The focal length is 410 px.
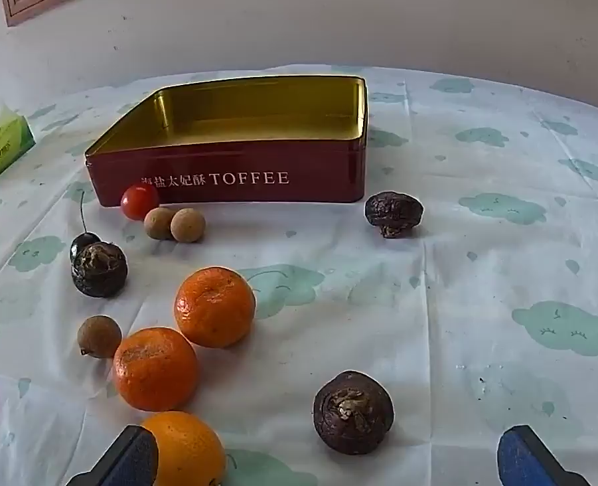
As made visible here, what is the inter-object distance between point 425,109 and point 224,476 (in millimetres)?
449

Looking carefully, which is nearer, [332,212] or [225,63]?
[332,212]

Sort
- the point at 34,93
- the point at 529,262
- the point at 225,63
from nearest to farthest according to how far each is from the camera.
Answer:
the point at 529,262 < the point at 225,63 < the point at 34,93

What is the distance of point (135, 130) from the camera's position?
15.75 inches

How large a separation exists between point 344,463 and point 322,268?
0.124 metres

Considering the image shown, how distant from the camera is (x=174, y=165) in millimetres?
305

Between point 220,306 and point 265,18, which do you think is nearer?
point 220,306

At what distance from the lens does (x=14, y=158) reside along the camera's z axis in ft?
1.562

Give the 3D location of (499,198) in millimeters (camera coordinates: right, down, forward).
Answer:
(162, -41, 305)

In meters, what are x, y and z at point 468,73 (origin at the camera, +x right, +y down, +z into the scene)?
(0.304, -0.328, 0.670)

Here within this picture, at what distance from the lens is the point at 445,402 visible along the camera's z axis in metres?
0.173

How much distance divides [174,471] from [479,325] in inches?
6.75

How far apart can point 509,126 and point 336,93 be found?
210 millimetres

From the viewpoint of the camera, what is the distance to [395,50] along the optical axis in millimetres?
681

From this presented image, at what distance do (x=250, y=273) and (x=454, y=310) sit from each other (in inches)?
4.88

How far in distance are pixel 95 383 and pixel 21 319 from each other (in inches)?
3.94

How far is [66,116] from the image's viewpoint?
60.4cm

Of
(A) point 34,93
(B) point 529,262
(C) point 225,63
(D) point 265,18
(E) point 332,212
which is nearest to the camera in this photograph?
(B) point 529,262

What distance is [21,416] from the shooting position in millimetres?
177

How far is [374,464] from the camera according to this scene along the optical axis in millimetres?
152

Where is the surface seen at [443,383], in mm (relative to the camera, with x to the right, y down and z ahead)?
(70, 67, 180)

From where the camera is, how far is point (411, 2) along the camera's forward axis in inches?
24.40

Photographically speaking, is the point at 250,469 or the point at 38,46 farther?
the point at 38,46
